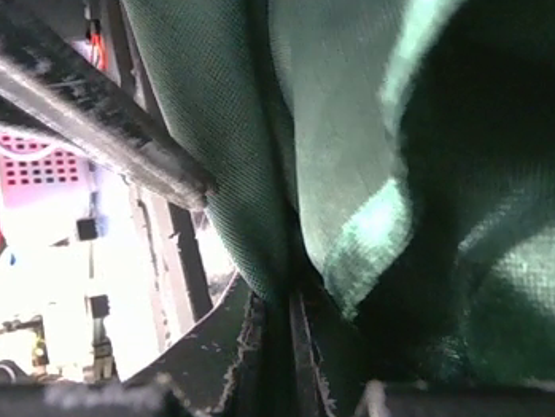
[request] Estimate how far from the lens the surface at (285,191) is. [mm] Reply in plain English.
[reply] That's 112 mm.
[request] How far back from the lens is the surface at (161,234) (mm)? Reply in plain English.
[reply] The surface at (161,234) sits about 357 mm away.
[request] Could you estimate how far the surface at (78,320) is from the camera (mm)? Reply in plain English.
[reply] The depth is 1017 mm.
[request] Is the surface at (77,62) more than 200 mm from where the picture was taken? Reply YES or NO.
[reply] NO.
[request] Compute the norm of the vector from the surface at (78,320) to the surface at (450,43). [mm] Reply in plain English.
[reply] The distance is about 1026 mm.
[request] Is it the surface at (450,43) or the surface at (202,131) that's closer to the camera? Reply in plain English.
[reply] It's the surface at (450,43).
